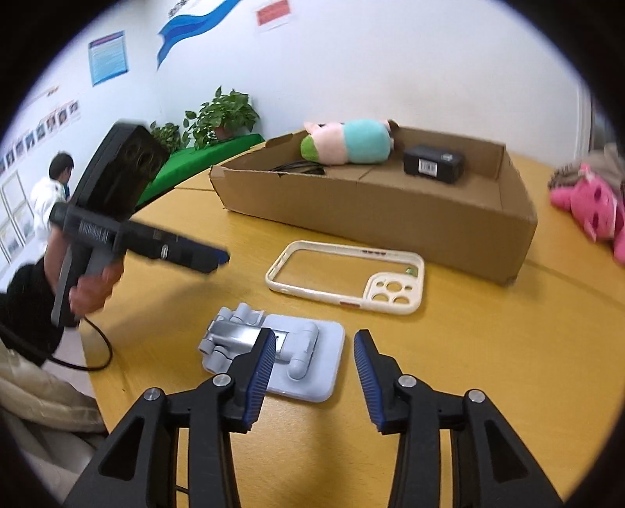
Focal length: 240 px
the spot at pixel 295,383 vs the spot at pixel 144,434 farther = The spot at pixel 295,383.
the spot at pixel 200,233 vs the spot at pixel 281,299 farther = The spot at pixel 200,233.
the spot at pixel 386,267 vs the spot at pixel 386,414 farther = The spot at pixel 386,267.
